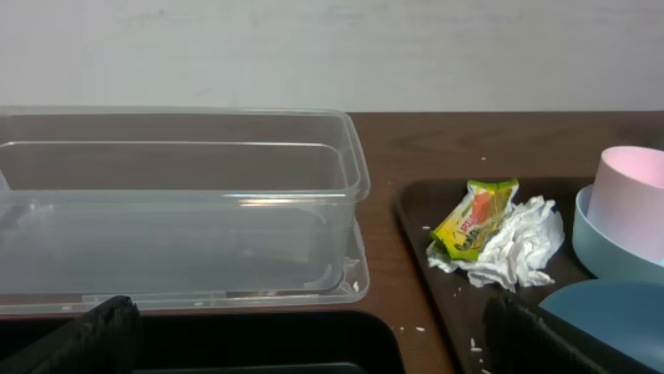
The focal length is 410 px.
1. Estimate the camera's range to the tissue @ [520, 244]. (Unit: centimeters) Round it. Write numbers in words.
Thirty-four centimetres.
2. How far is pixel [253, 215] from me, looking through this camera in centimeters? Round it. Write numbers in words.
Twenty-six centimetres.
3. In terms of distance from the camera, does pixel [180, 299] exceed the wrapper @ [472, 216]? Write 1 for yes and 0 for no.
0
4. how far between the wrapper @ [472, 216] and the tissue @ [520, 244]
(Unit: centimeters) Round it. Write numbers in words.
Five centimetres.
